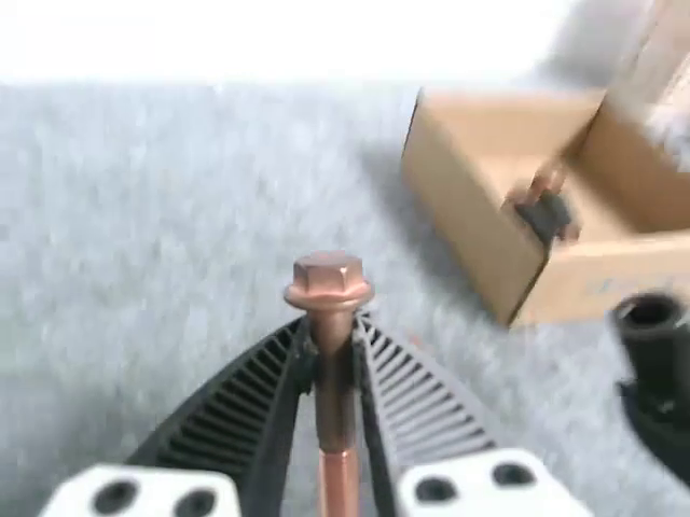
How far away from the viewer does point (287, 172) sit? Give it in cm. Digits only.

31.2

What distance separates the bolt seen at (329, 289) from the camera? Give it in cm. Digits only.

11.5

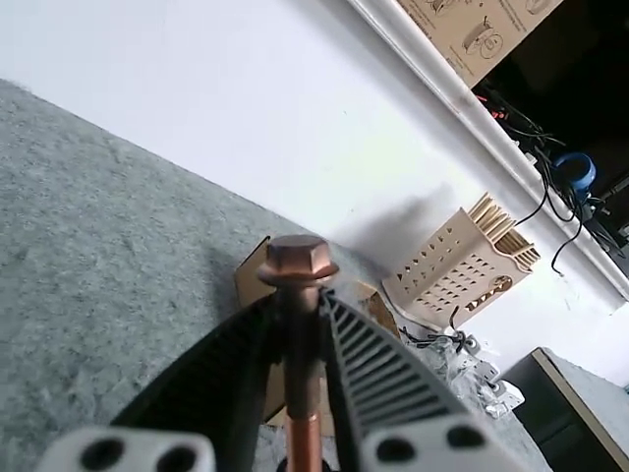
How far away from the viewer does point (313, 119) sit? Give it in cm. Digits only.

49.9

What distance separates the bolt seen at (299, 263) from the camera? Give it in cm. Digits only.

11.2

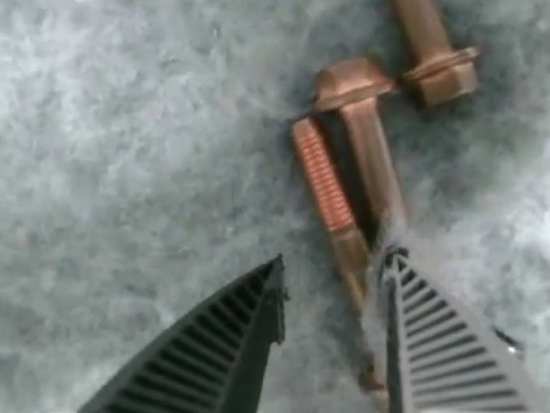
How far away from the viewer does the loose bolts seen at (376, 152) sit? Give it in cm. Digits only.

12.5

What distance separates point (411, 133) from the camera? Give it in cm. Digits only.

13.2

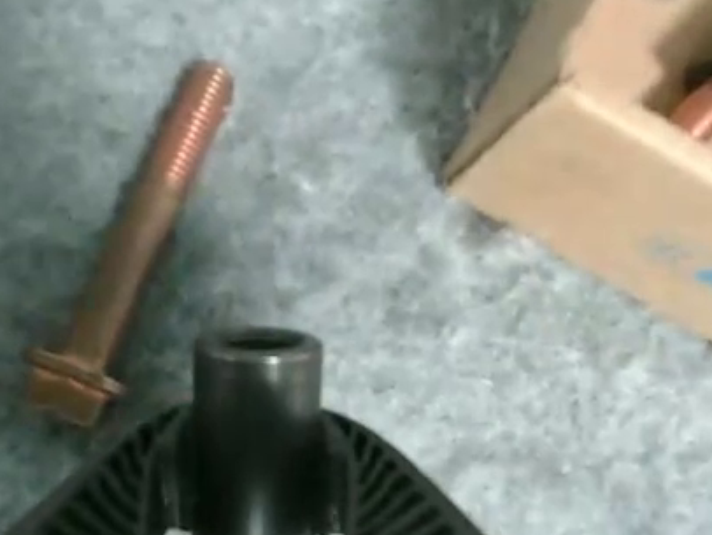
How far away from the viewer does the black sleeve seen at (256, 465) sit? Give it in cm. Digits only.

10.9

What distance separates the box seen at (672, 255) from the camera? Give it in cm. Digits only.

14.3

